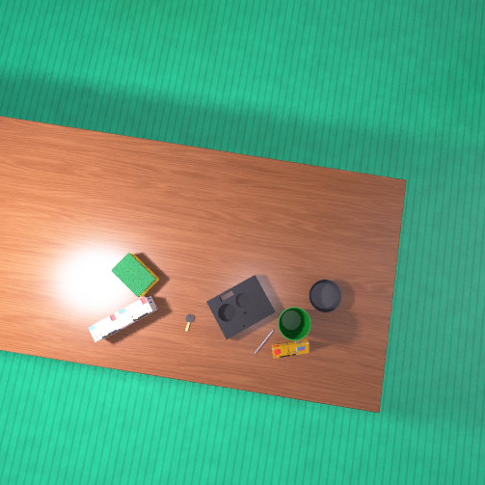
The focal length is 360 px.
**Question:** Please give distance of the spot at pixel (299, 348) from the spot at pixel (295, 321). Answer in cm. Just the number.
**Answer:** 7.2

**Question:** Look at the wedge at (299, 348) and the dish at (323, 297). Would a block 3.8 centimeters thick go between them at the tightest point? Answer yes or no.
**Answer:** yes

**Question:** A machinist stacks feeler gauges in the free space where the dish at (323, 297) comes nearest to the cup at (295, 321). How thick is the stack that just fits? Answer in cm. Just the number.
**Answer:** 3.5

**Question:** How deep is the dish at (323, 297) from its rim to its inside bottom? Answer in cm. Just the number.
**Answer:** 2.5

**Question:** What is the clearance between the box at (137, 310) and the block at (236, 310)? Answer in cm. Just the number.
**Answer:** 13.8

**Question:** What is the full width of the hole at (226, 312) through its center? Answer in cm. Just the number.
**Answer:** 4.8

